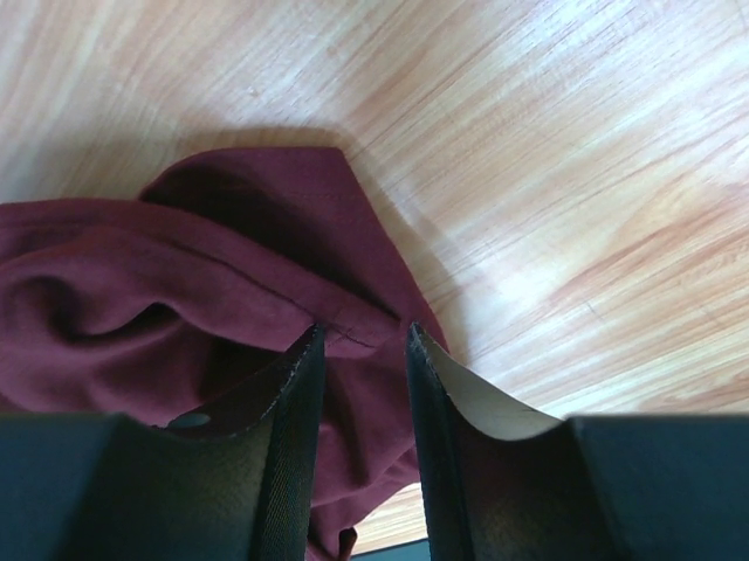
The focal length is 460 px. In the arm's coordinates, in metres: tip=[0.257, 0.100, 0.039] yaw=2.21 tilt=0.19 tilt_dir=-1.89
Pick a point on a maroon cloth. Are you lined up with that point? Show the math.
Maroon cloth: pixel (144, 304)
Going straight down, the gripper lands at: (366, 340)
Offset right in the picture ≈ -0.062 m
Offset up in the picture ≈ 0.022 m
Picture right, in the arm's axes = (cos(yaw), sin(yaw)) = (cos(2.21), sin(2.21)) = (-0.597, 0.803)
Picture up, in the arm's axes = (-sin(yaw), cos(yaw)) = (-0.803, -0.597)
Move = offset right × picture right + offset up × picture up = -0.062 × (-0.597, 0.803) + 0.022 × (-0.803, -0.597) = (0.019, -0.063) m
New position = tip + move = (0.257, 0.100) + (0.019, -0.063) = (0.276, 0.037) m
Length of the move = √(0.019² + (-0.063)²) = 0.066 m
Lined up (within 0.02 m)? 0.066 ≥ 0.02, so no
